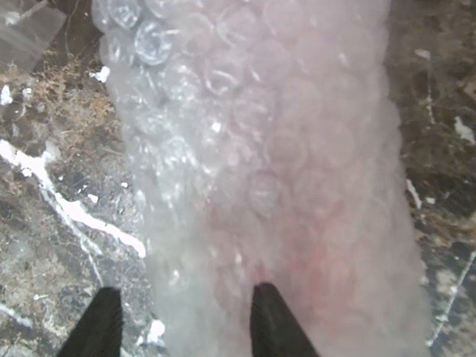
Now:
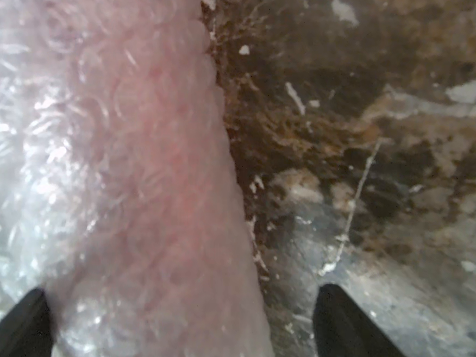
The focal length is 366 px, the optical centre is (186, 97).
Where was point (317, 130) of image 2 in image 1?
[430, 223]
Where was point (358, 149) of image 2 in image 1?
[465, 243]
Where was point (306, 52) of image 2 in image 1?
[428, 158]
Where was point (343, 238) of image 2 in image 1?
[443, 318]
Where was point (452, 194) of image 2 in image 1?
out of view
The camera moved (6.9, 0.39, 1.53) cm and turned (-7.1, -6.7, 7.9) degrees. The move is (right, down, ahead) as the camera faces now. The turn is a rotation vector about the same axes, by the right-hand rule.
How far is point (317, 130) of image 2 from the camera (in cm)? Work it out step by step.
Match in image 1: (430, 223)
Lens distortion: small, but non-square pixels can throw off triangulation
Depth ≈ 11.1 cm
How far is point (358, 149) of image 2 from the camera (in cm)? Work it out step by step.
Match in image 1: (465, 243)
Lens distortion: small, but non-square pixels can throw off triangulation
Depth ≈ 10.7 cm
